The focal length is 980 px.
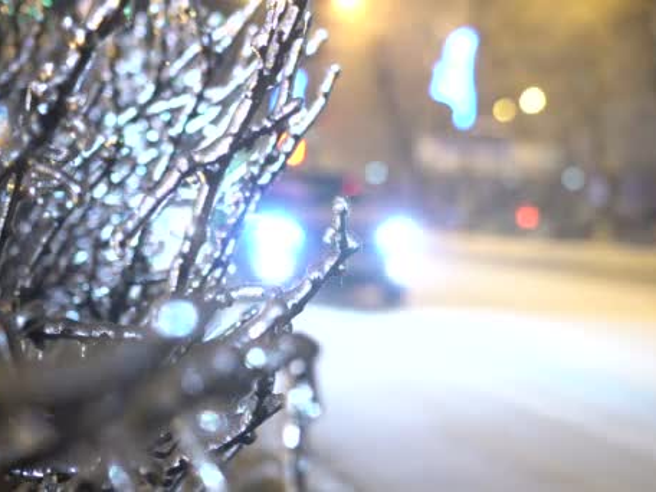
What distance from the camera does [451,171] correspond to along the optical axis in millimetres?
43109

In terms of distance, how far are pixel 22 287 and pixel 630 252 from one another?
2662cm

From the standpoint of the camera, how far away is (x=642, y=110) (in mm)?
37965

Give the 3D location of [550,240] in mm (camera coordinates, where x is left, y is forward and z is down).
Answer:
(-7952, 35133, -180)

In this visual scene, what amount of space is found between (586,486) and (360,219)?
7478mm

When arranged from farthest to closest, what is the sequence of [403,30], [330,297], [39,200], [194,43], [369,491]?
[403,30], [330,297], [369,491], [194,43], [39,200]

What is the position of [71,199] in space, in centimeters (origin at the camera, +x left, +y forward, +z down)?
(78, 298, -14)

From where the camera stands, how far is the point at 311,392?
4.54m

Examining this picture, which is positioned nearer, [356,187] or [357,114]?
[356,187]

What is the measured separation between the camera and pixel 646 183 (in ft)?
139

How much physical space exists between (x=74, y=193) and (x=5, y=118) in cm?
43

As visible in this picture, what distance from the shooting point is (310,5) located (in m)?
2.63

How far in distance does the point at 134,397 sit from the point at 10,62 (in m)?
1.61

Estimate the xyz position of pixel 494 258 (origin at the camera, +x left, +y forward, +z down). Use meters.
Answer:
(-4.52, 26.72, 0.33)

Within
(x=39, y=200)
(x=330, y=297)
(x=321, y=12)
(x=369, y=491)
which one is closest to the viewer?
(x=39, y=200)

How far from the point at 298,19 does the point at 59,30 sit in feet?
4.46

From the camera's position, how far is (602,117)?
1500 inches

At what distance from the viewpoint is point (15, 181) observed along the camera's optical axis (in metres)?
2.21

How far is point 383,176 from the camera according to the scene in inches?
1669

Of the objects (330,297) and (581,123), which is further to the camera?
(581,123)

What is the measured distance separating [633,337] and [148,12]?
1100 cm

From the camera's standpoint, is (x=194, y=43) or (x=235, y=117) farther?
(x=194, y=43)

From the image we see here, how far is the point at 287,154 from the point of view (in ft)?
8.97
